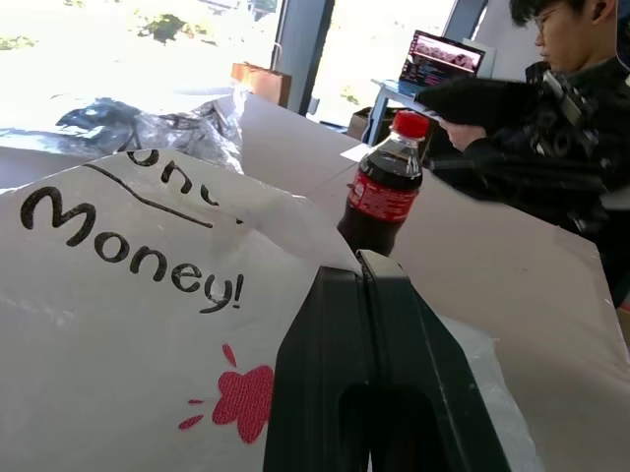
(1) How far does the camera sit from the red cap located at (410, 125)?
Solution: 323 millimetres
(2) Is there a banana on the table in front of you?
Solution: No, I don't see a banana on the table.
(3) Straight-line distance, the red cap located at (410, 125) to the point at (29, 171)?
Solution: 367 millimetres
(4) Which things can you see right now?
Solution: Plastic bag, bottle, table, laptop, person, windows, gripper jaws
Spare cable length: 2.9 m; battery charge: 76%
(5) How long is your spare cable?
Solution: The spare cable is 2.9 m long.
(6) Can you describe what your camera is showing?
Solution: My dark gripper jaws are over a table with a white plastic bag and a bottle of dark drink, while a person and a second dark robot gripper or arm are off to the right, near a laptop and bright windows.
